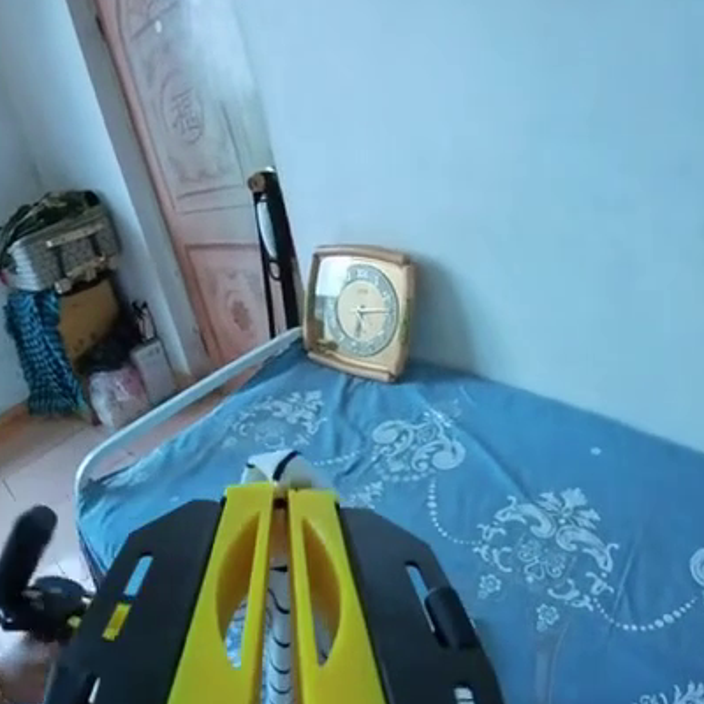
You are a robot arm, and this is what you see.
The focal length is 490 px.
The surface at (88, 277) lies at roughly 2.38 m from the camera.
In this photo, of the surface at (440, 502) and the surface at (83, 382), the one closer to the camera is the surface at (440, 502).
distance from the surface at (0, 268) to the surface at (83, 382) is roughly 0.82 m
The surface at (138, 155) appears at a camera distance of 2.29 m.
